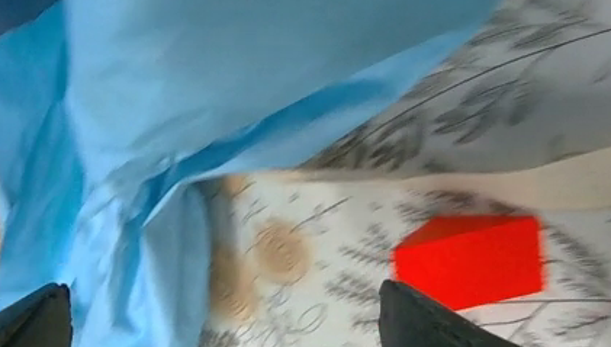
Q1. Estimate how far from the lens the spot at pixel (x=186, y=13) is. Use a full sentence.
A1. From the lens, the spot at pixel (x=186, y=13) is about 14.0 cm away.

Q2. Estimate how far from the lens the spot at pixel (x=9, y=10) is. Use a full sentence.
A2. From the lens, the spot at pixel (x=9, y=10) is about 18.7 cm away.

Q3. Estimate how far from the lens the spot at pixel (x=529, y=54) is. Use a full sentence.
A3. From the lens, the spot at pixel (x=529, y=54) is about 19.2 cm away.

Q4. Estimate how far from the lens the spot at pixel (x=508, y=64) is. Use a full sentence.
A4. From the lens, the spot at pixel (x=508, y=64) is about 19.6 cm away.

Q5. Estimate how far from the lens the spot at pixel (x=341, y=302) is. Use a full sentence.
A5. From the lens, the spot at pixel (x=341, y=302) is about 25.5 cm away.

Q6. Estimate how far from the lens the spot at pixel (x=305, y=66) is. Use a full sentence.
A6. From the lens, the spot at pixel (x=305, y=66) is about 16.1 cm away.

